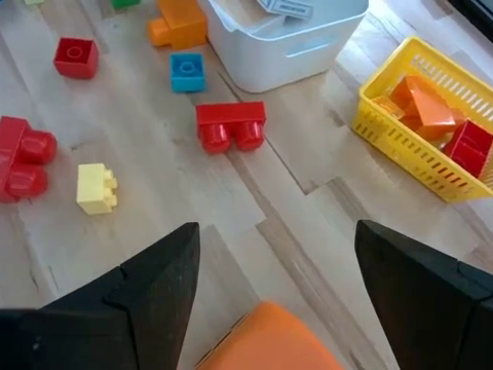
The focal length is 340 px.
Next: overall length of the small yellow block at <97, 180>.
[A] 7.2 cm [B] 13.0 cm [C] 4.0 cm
[C] 4.0 cm
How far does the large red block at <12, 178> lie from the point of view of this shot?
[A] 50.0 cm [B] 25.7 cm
[B] 25.7 cm
